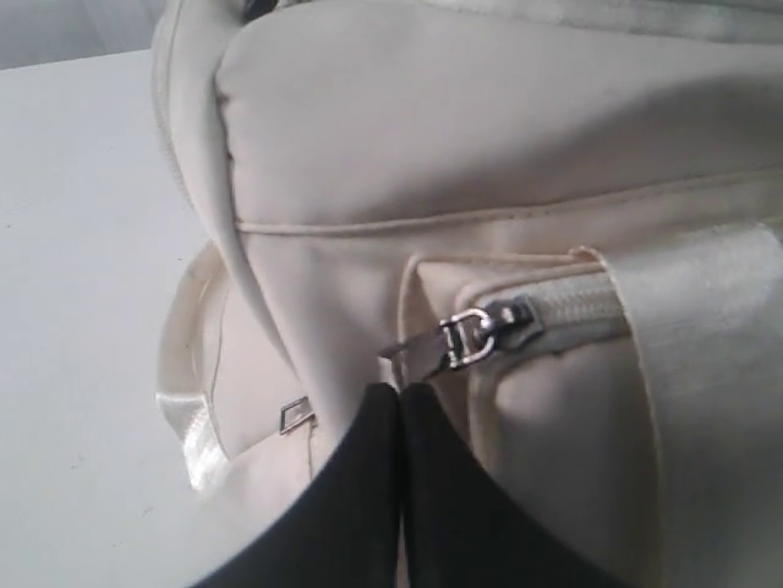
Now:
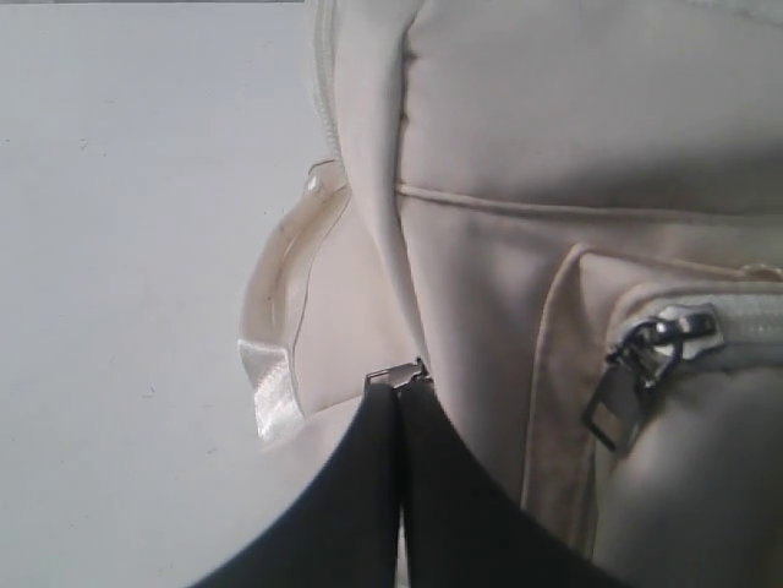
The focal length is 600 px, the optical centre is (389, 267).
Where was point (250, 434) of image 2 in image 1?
[183, 486]
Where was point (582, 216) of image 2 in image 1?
[412, 227]
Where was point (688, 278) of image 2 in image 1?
[515, 271]
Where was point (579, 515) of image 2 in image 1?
hidden
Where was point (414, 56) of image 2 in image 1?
[226, 98]
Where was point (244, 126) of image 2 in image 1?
[151, 174]
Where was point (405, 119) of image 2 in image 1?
[231, 159]
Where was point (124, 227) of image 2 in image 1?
[35, 297]
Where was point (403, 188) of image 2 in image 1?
[242, 225]
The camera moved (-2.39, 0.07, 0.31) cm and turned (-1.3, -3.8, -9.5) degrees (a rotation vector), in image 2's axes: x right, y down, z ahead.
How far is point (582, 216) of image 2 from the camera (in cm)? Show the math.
In image 1: (412, 227)
Lens distortion: small
Corrected for the turn = (412, 227) rotated by (1.3, 3.8, 9.5) degrees = (459, 221)
Parallax in x = 459 - 582 = -123 px
Pixels from centre = 459 - 389 = 70 px
Depth = (focal length · move right - pixels from centre · move ahead) / parallax = (600 · (-2.39) - 70 · 0.31) / (-123) = (-1434 - 21.7) / (-123) = -1455.7 / (-123) = 11.8 cm
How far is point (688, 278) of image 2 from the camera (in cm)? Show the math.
In image 1: (515, 271)
Lens distortion: small
Corrected for the turn = (515, 271) rotated by (1.3, 3.8, 9.5) degrees = (556, 282)
Parallax in x = 556 - 688 = -132 px
Pixels from centre = 556 - 389 = 167 px
Depth = (focal length · move right - pixels from centre · move ahead) / parallax = (600 · (-2.39) - 167 · 0.31) / (-132) = (-1434 - 51.77) / (-132) = -1485.77 / (-132) = 11.3 cm
